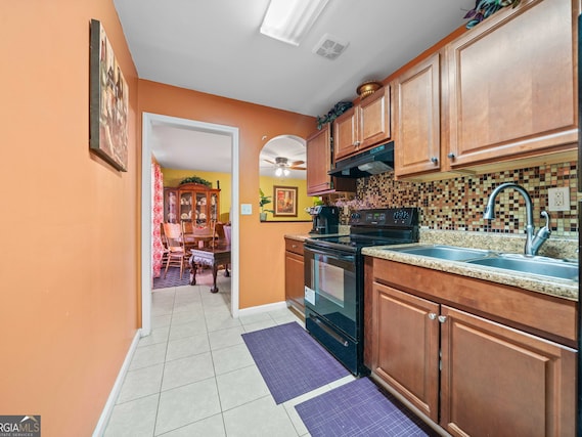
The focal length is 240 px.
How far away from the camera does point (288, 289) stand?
2.71 metres

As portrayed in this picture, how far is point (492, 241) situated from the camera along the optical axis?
1.36 m

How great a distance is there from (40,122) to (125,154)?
3.18 feet

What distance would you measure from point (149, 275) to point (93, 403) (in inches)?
48.3

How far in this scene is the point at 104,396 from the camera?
1.30 m

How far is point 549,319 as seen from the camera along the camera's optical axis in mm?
737

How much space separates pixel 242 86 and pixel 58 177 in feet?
6.18

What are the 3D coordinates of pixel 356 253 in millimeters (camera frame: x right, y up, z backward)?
(433, -228, -1547)

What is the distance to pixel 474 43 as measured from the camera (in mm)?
1220

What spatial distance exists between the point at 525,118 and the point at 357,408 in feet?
5.51

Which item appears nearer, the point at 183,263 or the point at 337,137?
the point at 337,137

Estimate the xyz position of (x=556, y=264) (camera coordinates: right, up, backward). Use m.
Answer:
(1.21, -0.21, -1.03)

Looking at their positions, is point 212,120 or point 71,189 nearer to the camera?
point 71,189

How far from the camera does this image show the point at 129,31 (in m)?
1.72

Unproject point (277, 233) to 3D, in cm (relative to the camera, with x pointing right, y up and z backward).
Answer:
(-14, -18, -281)

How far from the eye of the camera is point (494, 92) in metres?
1.14

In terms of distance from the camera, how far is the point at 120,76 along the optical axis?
1529mm

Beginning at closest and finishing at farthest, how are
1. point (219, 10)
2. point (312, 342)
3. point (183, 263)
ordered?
point (219, 10) → point (312, 342) → point (183, 263)

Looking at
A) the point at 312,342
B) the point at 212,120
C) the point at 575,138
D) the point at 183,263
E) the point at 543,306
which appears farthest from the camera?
the point at 183,263

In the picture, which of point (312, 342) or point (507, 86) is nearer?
point (507, 86)

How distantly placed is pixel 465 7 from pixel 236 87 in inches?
72.8

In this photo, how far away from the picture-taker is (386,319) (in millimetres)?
1375

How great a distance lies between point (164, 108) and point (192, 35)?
0.84 metres
